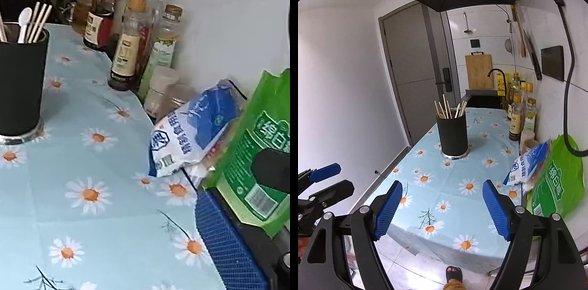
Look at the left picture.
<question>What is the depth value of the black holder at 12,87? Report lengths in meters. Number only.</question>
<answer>0.439</answer>
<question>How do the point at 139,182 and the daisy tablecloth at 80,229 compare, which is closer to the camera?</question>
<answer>daisy tablecloth at 80,229</answer>
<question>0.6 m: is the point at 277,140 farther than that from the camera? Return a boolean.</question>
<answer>false</answer>
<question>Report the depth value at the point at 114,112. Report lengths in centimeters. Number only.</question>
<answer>64.2</answer>
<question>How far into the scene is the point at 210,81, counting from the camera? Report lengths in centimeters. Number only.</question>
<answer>58.9</answer>
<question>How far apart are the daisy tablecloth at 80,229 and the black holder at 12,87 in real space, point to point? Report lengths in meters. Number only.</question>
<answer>0.217</answer>
